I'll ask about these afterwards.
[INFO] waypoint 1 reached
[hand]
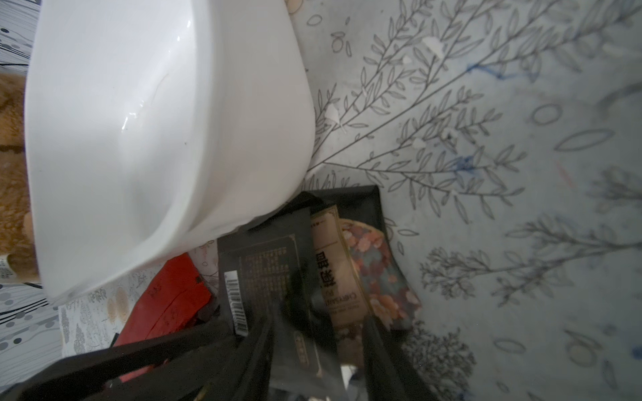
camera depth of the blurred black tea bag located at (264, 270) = 0.114 m
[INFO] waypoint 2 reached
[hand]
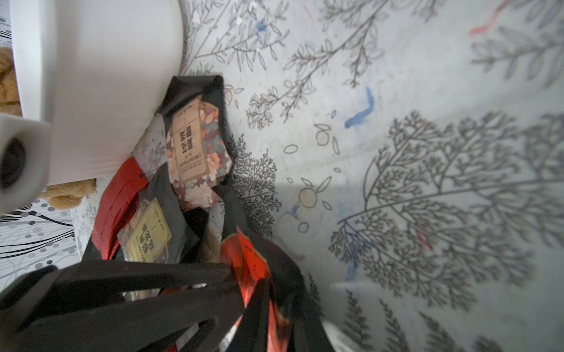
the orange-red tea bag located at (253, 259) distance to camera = 0.098 m
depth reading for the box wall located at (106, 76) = 0.107 m
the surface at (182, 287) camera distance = 0.121 m
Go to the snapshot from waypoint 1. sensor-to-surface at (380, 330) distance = 0.083 m
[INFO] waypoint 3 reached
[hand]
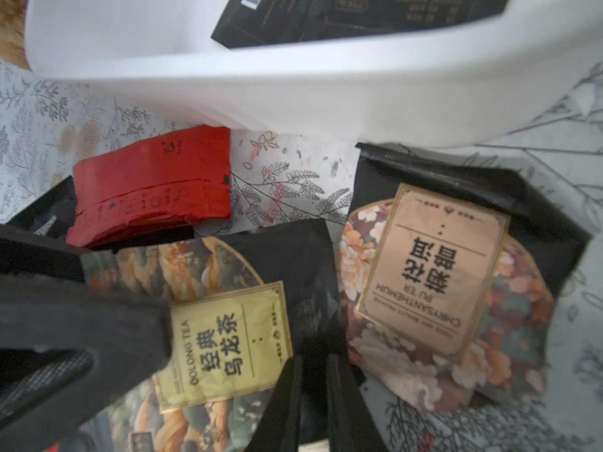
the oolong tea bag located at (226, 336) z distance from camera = 0.093 m
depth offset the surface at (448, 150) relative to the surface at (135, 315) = 0.029 m
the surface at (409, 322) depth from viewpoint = 0.086 m
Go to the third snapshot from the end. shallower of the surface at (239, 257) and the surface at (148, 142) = the surface at (239, 257)
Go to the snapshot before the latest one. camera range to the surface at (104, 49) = 0.098 m
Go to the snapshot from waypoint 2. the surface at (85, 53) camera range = 0.093 m
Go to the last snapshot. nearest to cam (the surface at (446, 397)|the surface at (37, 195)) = the surface at (446, 397)
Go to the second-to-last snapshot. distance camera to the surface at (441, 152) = 0.061 m
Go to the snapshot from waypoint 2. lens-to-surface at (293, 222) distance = 0.097 m
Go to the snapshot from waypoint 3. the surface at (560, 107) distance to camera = 0.080 m
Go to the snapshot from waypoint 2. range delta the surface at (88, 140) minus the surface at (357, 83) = 0.076 m
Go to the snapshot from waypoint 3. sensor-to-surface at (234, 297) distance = 0.094 m
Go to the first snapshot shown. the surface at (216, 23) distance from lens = 0.050 m
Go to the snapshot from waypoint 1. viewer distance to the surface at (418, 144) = 0.087 m
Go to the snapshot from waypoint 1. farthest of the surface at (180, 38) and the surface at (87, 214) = the surface at (87, 214)
